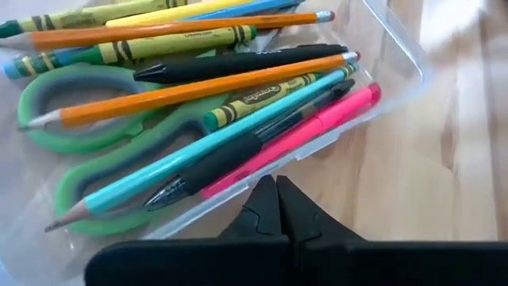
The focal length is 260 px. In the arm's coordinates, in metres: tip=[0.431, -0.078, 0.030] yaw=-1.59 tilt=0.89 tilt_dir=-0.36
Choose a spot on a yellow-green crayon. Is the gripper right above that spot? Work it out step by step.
Yellow-green crayon: pixel (252, 100)
Where the gripper would land: (249, 209)
Gap right in the image ≈ -0.010 m
Gap up in the image ≈ 0.050 m
Image right, in the arm's axes = (cos(yaw), sin(yaw)) = (cos(-1.59), sin(-1.59)) = (-0.019, -1.000)
Image up, in the arm's axes = (-sin(yaw), cos(yaw)) = (1.000, -0.019)
Move = gap right × image right + gap up × image up = -0.010 × (-0.019, -1.000) + 0.050 × (1.000, -0.019) = (0.050, 0.009) m
New position = tip + move = (0.431, -0.078) + (0.050, 0.009) = (0.481, -0.069) m
Distance to move = √(0.050² + 0.009²) = 0.051 m
Lined up (within 0.02 m)? 0.051 ≥ 0.02, so no
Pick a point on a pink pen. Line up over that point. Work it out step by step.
Pink pen: pixel (341, 112)
Where the gripper would land: (249, 209)
Gap right in the image ≈ 0.046 m
Gap up in the image ≈ 0.055 m
Image right, in the arm's axes = (cos(yaw), sin(yaw)) = (cos(-1.59), sin(-1.59)) = (-0.019, -1.000)
Image up, in the arm's axes = (-sin(yaw), cos(yaw)) = (1.000, -0.019)
Move = gap right × image right + gap up × image up = 0.046 × (-0.019, -1.000) + 0.055 × (1.000, -0.019) = (0.054, -0.047) m
New position = tip + move = (0.431, -0.078) + (0.054, -0.047) = (0.485, -0.125) m
Distance to move = √(0.054² + (-0.047)²) = 0.072 m
Lined up to begin with (within 0.02 m)? 0.072 ≥ 0.02, so no
